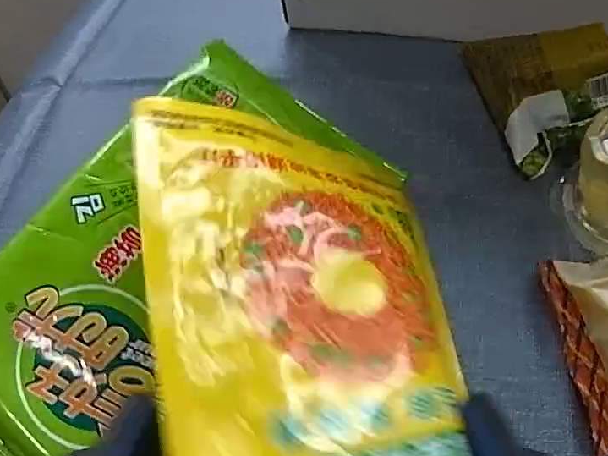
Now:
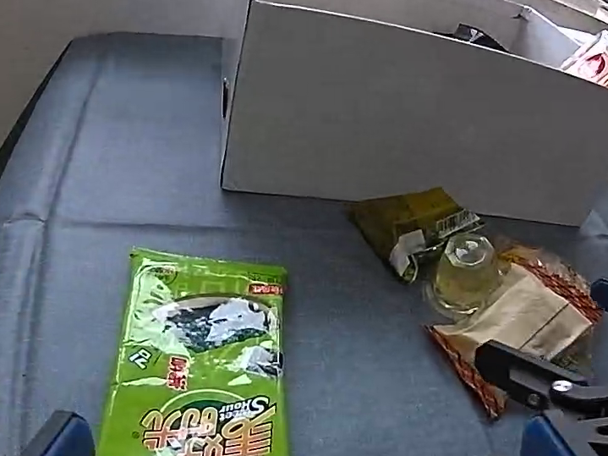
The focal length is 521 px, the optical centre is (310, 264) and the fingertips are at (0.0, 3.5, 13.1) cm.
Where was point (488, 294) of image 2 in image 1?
out of view
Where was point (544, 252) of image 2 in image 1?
out of view
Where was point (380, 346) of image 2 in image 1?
[450, 281]
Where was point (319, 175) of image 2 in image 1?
[420, 7]
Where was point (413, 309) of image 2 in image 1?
[528, 224]
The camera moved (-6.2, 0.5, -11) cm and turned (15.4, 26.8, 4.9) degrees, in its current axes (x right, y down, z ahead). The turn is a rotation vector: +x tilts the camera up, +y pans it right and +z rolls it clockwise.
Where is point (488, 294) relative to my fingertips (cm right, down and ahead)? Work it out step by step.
In image 1: out of view, so can't triangulate
Estimated depth ≈ 27.0 cm
Right of the camera ≈ 9.6 cm
Down from the camera ≈ 1.6 cm
From the fingertips = (right, down, depth) - fingertips = (9.6, 1.6, 27.0) - (0.0, 3.5, 13.1) = (9.6, -1.9, 13.9) cm
Between the fingers? no
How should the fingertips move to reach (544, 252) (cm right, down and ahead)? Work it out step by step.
In image 1: out of view, so can't triangulate
Estimated depth ≈ 31.0 cm
Right of the camera ≈ 15.0 cm
Down from the camera ≈ -0.8 cm
From the fingertips = (right, down, depth) - fingertips = (15.0, -0.8, 31.0) - (0.0, 3.5, 13.1) = (15.0, -4.3, 17.9) cm
Between the fingers? no
